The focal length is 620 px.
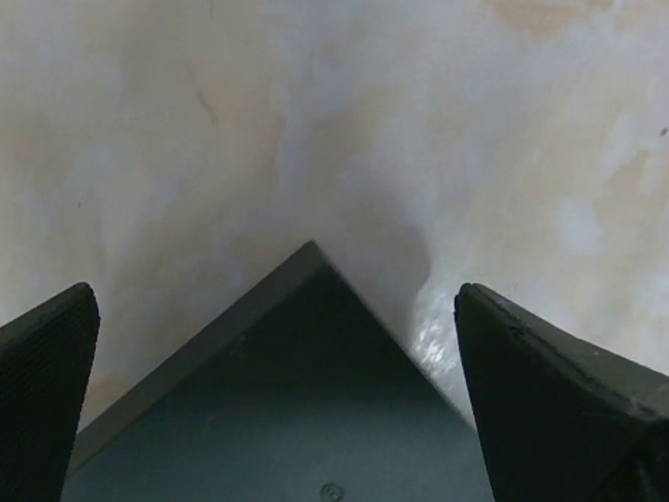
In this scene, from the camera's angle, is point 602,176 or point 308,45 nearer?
point 308,45

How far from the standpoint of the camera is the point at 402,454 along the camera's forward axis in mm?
157

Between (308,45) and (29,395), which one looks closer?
(29,395)

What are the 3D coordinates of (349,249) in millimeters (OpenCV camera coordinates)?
(3, 0, 165)

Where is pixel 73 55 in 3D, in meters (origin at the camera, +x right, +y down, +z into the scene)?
(-0.063, -0.047, 0.142)

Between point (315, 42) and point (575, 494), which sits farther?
point (315, 42)

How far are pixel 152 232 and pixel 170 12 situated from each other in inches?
2.15

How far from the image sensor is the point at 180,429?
0.146 m

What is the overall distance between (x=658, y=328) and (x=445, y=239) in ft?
0.228

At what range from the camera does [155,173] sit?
0.152 meters

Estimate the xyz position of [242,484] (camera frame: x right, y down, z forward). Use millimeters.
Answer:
(-23, 57, 152)

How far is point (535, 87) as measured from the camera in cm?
16.3

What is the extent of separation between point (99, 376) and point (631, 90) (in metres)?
0.160

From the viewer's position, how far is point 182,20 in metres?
0.144

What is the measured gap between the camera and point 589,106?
16.7cm

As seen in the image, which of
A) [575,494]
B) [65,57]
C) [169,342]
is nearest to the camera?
[575,494]

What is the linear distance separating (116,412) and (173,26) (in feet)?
0.322

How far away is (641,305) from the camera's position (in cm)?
18.3

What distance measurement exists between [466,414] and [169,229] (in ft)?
0.321

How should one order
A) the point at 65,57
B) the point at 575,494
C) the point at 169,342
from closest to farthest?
the point at 575,494 → the point at 65,57 → the point at 169,342

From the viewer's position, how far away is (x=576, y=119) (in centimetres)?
16.7

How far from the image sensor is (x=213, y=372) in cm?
14.3

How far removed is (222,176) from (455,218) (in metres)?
0.062
